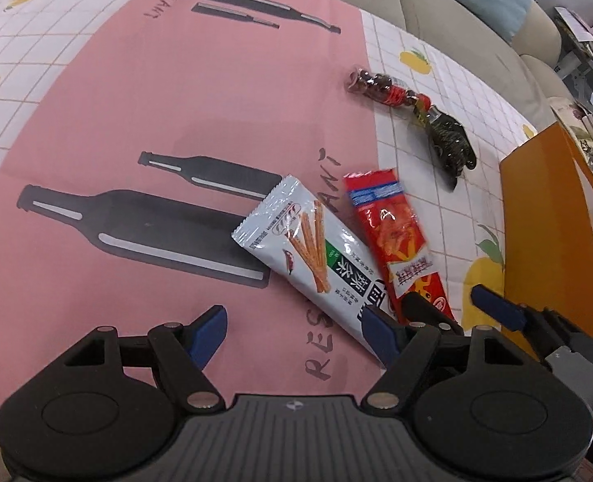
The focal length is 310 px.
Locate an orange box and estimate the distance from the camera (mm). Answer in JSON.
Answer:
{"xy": [551, 231], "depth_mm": 233}

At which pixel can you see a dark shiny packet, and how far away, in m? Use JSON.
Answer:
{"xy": [453, 145], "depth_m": 0.271}

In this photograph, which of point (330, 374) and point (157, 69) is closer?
point (330, 374)

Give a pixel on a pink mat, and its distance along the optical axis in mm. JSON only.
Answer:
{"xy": [149, 108], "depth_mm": 196}

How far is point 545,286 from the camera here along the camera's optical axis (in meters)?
0.218

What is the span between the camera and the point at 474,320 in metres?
0.239

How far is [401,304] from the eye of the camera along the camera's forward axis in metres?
0.193

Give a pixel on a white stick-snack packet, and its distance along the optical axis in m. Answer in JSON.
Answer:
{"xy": [313, 260], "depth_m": 0.188}

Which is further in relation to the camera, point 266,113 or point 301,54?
point 301,54

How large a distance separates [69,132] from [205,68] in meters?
0.126

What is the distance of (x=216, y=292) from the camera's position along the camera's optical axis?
172mm

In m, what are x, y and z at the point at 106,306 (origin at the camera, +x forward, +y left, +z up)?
(0.146, 0.107, -0.037)

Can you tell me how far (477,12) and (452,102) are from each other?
2.603ft

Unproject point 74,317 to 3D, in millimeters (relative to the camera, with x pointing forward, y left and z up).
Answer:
(136, 126, -44)

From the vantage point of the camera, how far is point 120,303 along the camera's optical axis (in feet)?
0.491

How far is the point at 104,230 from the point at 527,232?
0.387 metres

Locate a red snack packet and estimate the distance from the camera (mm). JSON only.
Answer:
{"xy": [399, 247], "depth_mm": 213}

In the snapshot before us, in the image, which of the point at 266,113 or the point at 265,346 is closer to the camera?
the point at 265,346

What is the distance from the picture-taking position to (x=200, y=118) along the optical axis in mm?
208

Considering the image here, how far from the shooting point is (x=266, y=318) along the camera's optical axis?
0.177 metres

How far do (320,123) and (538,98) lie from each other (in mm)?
822

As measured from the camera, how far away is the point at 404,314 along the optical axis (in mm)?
187
